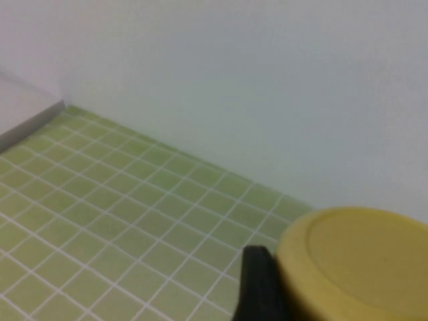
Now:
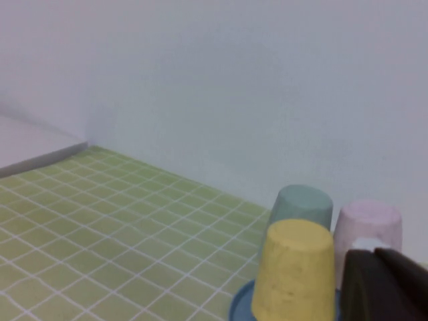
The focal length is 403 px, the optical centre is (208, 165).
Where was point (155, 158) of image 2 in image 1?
[143, 126]
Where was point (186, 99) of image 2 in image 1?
[170, 61]
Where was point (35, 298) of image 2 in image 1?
out of view
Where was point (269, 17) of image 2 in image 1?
out of view
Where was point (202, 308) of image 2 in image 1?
out of view
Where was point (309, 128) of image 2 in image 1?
[332, 109]
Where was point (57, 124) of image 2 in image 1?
[26, 78]
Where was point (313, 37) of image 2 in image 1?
out of view
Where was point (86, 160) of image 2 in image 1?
[63, 133]
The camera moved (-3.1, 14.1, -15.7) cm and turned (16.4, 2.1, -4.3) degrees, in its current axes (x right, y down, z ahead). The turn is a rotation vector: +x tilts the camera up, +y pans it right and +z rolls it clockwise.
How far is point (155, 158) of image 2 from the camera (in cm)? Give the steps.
Same point in image 1: (143, 126)
Lens distortion: small
With the camera's turn undone = (143, 126) rotated by (-16.4, -2.1, 4.3) degrees = (126, 237)
Shift in y = 237 − 158 = 79 px
Pixels from centre = 237 − 165 = 72 px
Depth = (focal length × move down − pixels from centre × move ahead) / shift = (403 × 14.1 − 72 × (-15.7)) / 79 = (5682.3 − (-1130.4)) / 79 = 6812.7 / 79 = 86.2 cm
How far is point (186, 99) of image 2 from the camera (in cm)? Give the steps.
Same point in image 1: (170, 61)
Lens distortion: small
With the camera's turn undone = (170, 61) rotated by (-16.4, -2.1, 4.3) degrees = (160, 175)
Shift in y = 175 − 99 = 76 px
Pixels from centre = 175 − 165 = 10 px
Depth = (focal length × move down − pixels from centre × move ahead) / shift = (403 × 14.1 − 10 × (-15.7)) / 76 = (5682.3 − (-157)) / 76 = 5839.3 / 76 = 76.8 cm
